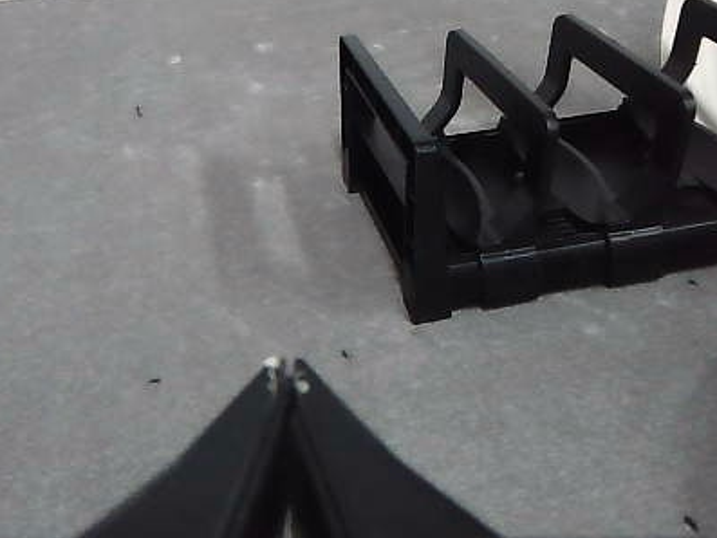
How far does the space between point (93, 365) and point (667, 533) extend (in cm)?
20.2

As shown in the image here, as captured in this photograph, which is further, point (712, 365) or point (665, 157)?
point (665, 157)

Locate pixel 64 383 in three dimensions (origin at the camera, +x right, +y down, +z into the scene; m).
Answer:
(-0.110, 0.043, 0.301)

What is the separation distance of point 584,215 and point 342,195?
117mm

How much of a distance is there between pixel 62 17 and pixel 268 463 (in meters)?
0.635

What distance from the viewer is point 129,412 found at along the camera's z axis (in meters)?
0.290

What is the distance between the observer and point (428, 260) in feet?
1.029

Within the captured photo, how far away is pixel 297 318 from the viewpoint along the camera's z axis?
1.085 ft

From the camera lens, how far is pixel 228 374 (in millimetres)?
304

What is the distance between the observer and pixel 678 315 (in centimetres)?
33.0

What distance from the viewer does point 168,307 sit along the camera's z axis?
337mm

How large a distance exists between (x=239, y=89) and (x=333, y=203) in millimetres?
157

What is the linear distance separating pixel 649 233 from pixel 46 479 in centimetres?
24.3

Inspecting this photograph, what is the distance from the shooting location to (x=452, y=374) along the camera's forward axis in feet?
1.000

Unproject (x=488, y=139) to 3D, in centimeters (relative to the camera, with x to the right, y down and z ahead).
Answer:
(6.2, -6.2, 39.5)

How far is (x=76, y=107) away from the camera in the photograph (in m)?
0.503

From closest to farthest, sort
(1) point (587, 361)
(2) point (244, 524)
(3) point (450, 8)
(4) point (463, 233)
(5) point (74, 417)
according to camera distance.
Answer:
(2) point (244, 524) < (5) point (74, 417) < (1) point (587, 361) < (4) point (463, 233) < (3) point (450, 8)

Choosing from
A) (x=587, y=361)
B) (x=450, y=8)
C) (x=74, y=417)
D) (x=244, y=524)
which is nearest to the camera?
(x=244, y=524)

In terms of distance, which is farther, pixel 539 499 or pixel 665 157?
pixel 665 157

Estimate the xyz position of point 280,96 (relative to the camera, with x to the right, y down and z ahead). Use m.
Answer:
(-0.048, -0.108, 0.506)

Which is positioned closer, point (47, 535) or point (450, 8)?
point (47, 535)

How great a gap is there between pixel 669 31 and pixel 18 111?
382 millimetres

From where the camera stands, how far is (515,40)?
568 mm
